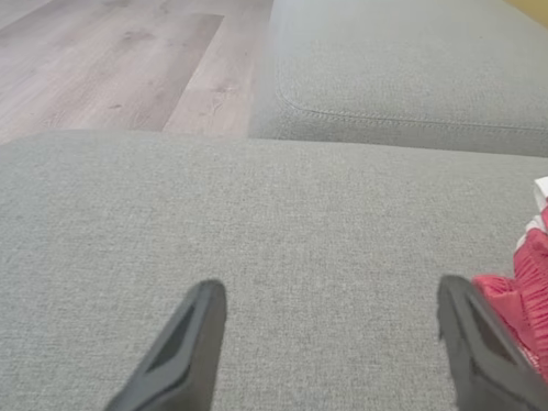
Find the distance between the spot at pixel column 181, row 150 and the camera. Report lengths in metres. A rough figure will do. 0.45m.
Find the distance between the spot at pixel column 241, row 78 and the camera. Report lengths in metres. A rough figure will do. 1.72m.
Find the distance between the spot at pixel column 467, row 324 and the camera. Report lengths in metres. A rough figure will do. 0.09m.
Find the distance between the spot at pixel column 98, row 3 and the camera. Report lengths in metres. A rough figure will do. 2.44m.
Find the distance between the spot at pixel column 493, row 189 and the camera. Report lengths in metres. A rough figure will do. 0.40m.
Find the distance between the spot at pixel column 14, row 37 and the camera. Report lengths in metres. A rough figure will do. 1.96m.
